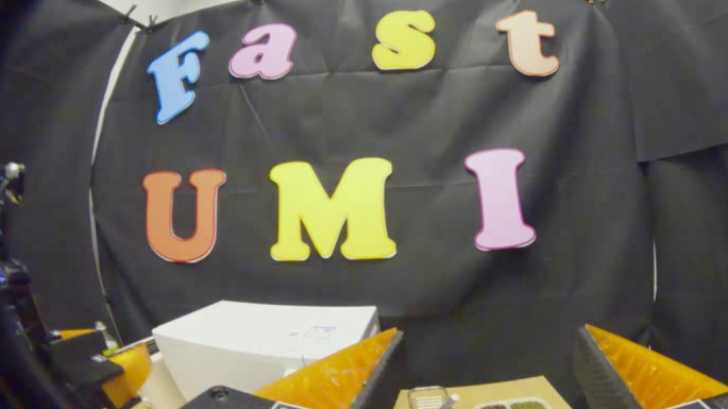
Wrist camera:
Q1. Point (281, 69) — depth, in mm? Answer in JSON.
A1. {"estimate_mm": 996}

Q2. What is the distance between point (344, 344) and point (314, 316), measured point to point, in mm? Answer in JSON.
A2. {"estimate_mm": 189}

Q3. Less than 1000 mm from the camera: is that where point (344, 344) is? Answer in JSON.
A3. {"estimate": true}

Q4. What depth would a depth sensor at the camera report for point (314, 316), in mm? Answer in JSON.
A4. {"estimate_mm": 727}

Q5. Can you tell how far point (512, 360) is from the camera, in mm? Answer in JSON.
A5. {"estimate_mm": 813}

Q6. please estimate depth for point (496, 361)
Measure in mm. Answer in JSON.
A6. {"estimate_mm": 819}

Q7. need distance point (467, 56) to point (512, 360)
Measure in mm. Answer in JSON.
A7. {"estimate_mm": 1037}

